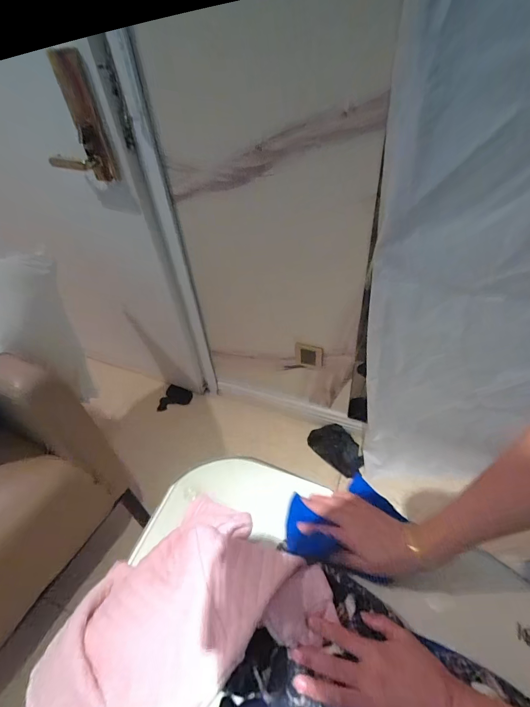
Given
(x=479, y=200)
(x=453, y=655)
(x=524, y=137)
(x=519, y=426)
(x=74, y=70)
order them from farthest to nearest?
1. (x=519, y=426)
2. (x=74, y=70)
3. (x=479, y=200)
4. (x=524, y=137)
5. (x=453, y=655)

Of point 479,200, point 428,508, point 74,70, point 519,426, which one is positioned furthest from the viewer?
point 428,508

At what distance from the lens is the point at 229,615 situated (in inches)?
13.95

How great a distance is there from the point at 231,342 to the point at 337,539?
0.831 meters

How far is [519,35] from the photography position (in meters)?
0.466

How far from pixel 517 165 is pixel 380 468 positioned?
2.911 feet

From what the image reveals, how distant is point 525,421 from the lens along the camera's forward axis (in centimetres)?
88.6

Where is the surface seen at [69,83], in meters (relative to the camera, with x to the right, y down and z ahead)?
(-0.408, -0.563, 0.705)

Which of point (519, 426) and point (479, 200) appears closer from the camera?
point (479, 200)

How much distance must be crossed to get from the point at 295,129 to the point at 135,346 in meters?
0.922

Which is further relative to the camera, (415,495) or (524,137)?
(415,495)

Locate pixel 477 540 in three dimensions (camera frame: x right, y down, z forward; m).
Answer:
(0.223, 0.197, 0.356)

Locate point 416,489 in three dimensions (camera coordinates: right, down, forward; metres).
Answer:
(0.485, 0.435, 1.082)

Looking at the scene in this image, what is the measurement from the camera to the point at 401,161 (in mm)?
627

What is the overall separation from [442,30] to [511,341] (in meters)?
0.611

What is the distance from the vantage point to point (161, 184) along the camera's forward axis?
34.17 inches

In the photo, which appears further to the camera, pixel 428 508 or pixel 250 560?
pixel 428 508

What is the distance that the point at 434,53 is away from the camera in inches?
19.60

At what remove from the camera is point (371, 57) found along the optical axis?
1.672 feet

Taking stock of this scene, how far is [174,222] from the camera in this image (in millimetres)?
955

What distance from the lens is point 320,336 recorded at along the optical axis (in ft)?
3.447

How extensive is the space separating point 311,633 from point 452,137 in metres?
0.753

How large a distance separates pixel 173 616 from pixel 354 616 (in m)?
0.198
